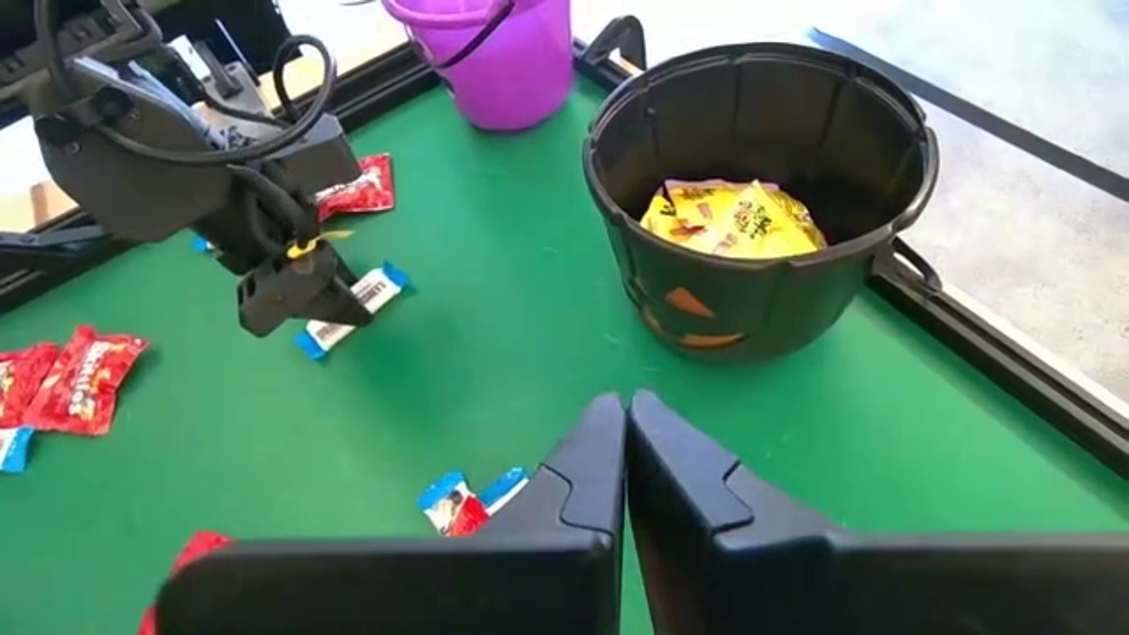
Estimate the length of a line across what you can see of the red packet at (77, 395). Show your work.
Actual size ~ 7.4 cm
Opposite edges: (61, 431), (105, 336)
Apparent size = sqrt((105 - 61)**2 + (431 - 336)**2) = 105 px
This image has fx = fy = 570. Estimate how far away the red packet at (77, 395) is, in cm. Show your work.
Depth = focal length * actual size / apparent size = 570 * 7.4 / 105 = 40.2 cm
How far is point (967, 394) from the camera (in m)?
0.347
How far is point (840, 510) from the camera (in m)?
0.321
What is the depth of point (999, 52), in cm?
175.6
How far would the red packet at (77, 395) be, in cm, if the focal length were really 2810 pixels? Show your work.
Depth = focal length * actual size / apparent size = 2810 * 7.4 / 105 = 198.0 cm
